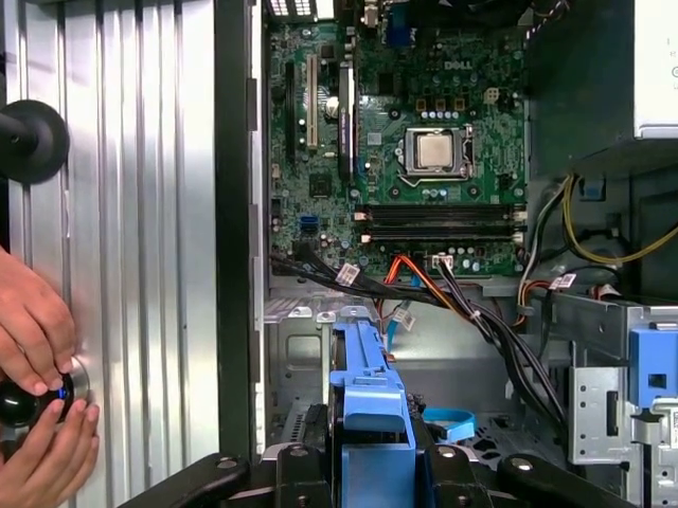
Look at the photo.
Q: Guess how far the motherboard at (424, 139) is from the lens.
A: approx. 39.5 centimeters
Q: how far away is the blue carrier at (366, 397) from the camera in this shot
A: approx. 12.7 centimeters
Q: Could you estimate how far the point at (251, 104) is from the camera?
A: approx. 25.0 centimeters
